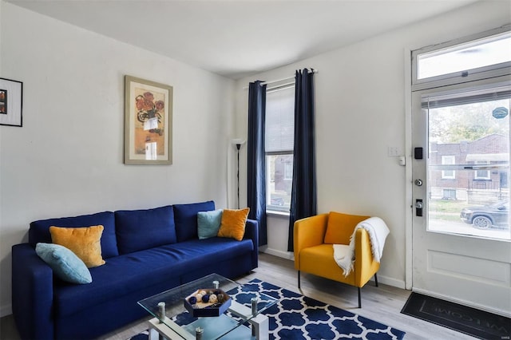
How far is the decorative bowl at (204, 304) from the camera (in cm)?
173.6
